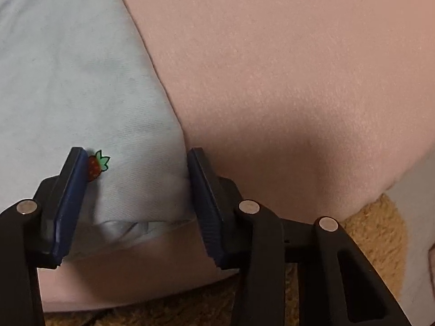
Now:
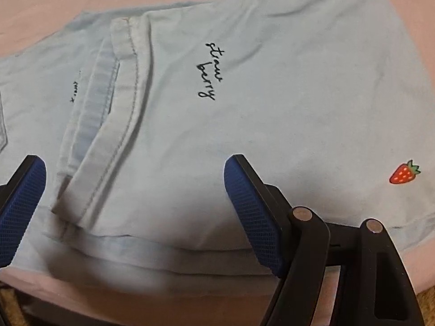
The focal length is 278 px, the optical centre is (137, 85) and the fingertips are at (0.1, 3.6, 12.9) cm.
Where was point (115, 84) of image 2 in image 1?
out of view
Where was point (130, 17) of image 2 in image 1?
out of view
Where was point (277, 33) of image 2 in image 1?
out of view
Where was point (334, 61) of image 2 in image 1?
[19, 62]
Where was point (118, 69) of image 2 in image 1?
out of view
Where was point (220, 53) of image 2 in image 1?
out of view
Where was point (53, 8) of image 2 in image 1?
out of view
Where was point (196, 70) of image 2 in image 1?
out of view
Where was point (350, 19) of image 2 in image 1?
[30, 11]
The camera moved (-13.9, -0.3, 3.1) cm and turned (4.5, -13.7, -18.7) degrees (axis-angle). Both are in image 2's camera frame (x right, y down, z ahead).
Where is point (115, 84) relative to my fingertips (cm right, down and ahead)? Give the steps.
In image 1: out of view, so can't triangulate
Depth ≈ 17.7 cm
Right of the camera = (x − centre x) × depth ÷ focal length = (115 − 137) × 17.7 ÷ 278 = -1.4 cm
Down from the camera = (y − centre y) × depth ÷ focal length = (84 − 85) × 17.7 ÷ 278 = -0.1 cm
From the fingertips = (right, down, depth) − fingertips = (-1.4, -0.1, 17.7) − (0.1, 3.6, 12.9) = (-1.5, -3.7, 4.8) cm
Would the fingertips close on that exact spot? no
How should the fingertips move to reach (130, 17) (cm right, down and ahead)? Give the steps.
In image 1: out of view, so can't triangulate
Depth ≈ 19.7 cm
Right of the camera = (x − centre x) × depth ÷ focal length = (130 − 137) × 19.7 ÷ 278 = -0.5 cm
Down from the camera = (y − centre y) × depth ÷ focal length = (17 − 85) × 19.7 ÷ 278 = -4.8 cm
From the fingertips = (right, down, depth) − fingertips = (-0.5, -4.8, 19.7) − (0.1, 3.6, 12.9) = (-0.6, -8.4, 6.8) cm
Would the fingertips close on that exact spot? no
